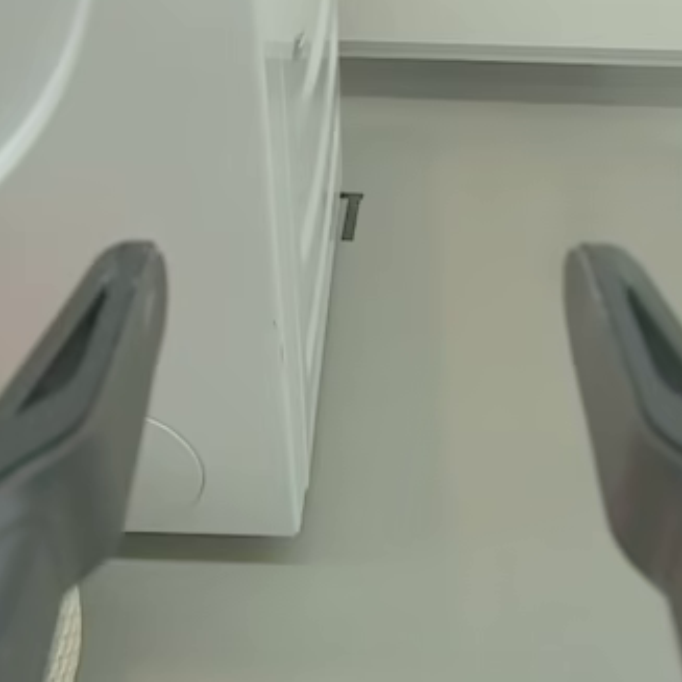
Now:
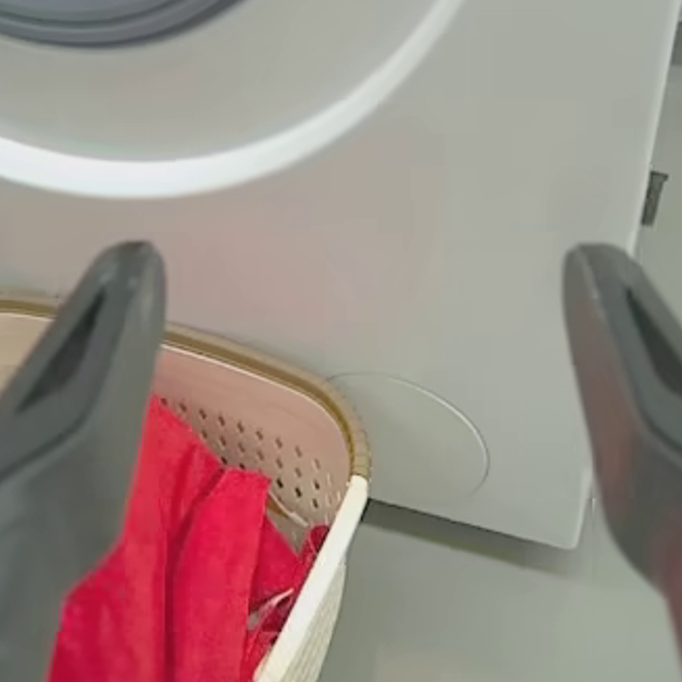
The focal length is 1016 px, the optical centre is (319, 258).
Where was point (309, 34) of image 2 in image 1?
out of view
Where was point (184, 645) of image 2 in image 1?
out of view
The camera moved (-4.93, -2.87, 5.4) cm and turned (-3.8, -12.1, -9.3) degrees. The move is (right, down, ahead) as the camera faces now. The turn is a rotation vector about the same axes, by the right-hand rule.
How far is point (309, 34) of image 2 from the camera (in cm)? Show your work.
Same point in image 1: out of view, so can't triangulate
Depth ≈ 46.8 cm
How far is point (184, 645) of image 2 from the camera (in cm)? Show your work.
Same point in image 1: out of view, so can't triangulate
Depth ≈ 47.3 cm
